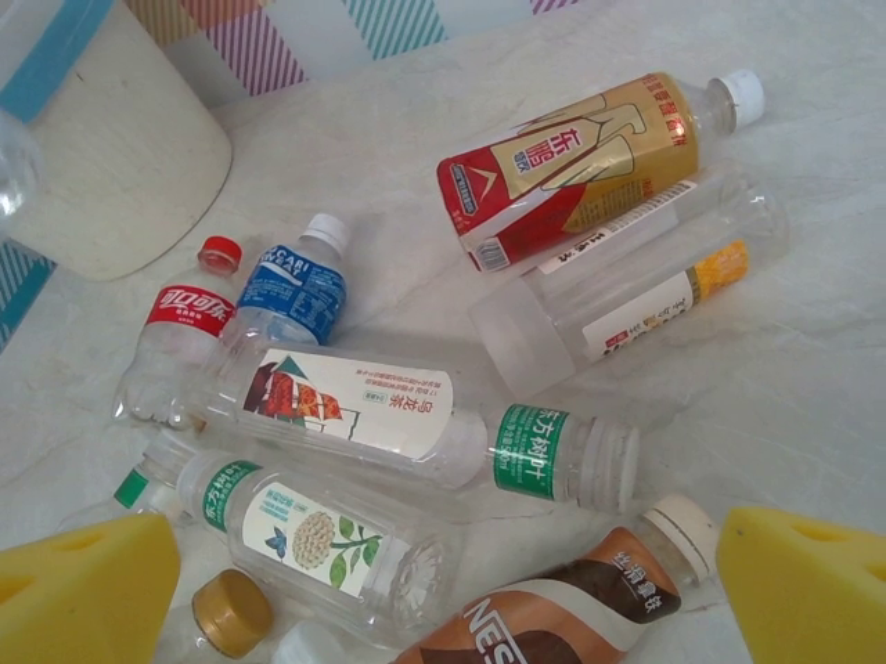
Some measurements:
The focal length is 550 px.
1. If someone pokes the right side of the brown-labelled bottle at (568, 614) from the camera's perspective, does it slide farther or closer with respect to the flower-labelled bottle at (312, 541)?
Closer.
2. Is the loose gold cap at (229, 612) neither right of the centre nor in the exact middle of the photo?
Yes.
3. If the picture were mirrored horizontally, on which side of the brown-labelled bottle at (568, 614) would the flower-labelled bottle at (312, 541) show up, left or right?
Right.
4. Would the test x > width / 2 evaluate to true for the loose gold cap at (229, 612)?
No.
